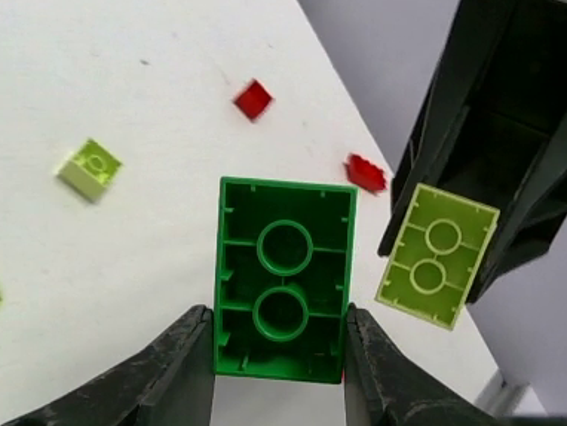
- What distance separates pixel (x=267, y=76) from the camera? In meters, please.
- The camera sees pixel (x=267, y=76) at a depth of 0.727 meters.
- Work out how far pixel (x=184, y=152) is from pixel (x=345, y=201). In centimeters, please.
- The actual distance between pixel (x=184, y=152) and pixel (x=345, y=201) is close to 42.9 centimeters.
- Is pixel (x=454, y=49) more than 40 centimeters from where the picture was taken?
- No.
